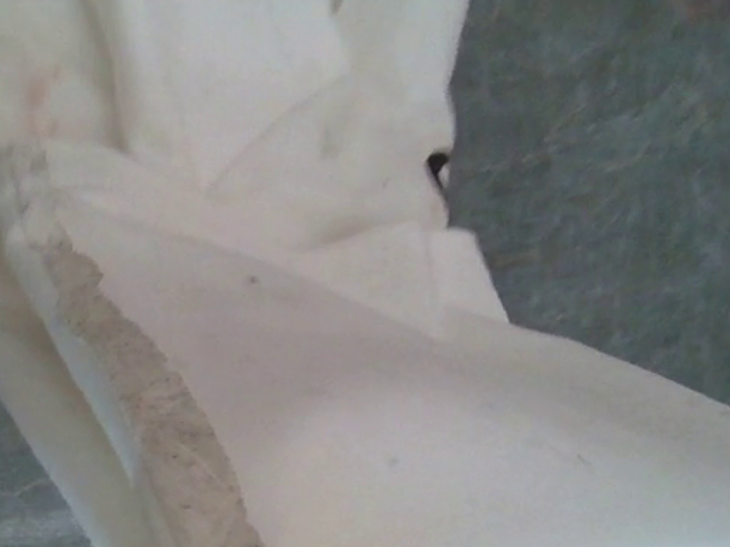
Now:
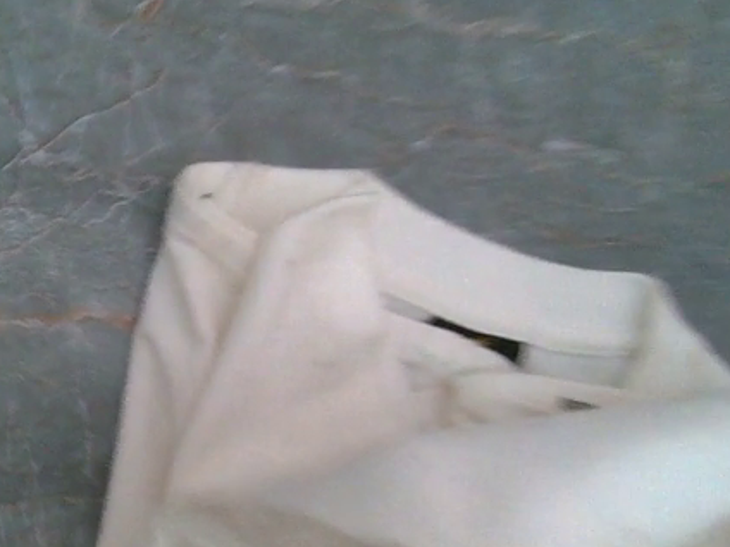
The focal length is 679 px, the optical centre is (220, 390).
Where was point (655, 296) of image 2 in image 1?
out of view
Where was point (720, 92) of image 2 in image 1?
out of view
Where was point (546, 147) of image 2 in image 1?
out of view
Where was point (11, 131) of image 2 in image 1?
out of view
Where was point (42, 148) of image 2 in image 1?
out of view
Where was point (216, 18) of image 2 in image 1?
out of view
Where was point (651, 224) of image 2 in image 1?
out of view
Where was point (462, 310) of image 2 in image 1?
out of view
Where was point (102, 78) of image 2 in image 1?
out of view
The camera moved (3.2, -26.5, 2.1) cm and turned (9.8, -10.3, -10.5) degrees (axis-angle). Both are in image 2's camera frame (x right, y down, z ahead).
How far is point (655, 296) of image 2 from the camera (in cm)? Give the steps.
Same point in image 1: out of view, so can't triangulate
Estimated depth ≈ 25.3 cm
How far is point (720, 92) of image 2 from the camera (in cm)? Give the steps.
Same point in image 1: out of view, so can't triangulate
Estimated depth ≈ 25.4 cm
